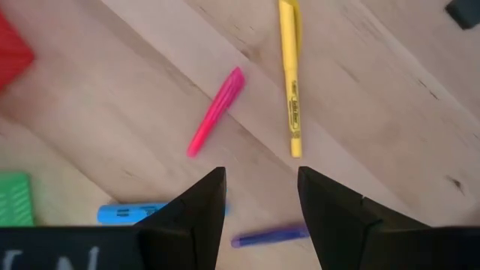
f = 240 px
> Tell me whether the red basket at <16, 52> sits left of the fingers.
yes
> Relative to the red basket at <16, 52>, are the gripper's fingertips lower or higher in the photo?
In the photo, the gripper's fingertips appear lower than the red basket at <16, 52>.
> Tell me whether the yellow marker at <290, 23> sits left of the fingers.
no
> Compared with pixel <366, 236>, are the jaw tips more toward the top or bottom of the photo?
The jaw tips are nearer the top of the photo than pixel <366, 236>.
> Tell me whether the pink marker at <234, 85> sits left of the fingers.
yes
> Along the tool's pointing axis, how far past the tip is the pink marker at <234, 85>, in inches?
About 4.4 in.
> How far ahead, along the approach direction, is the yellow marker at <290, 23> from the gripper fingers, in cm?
Roughly 11.4 cm ahead of the tips.
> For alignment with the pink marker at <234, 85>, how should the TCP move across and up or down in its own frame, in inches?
It's 0.7 in left and 1.0 in up.
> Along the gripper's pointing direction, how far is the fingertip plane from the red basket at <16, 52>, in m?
0.116 m along the approach axis.
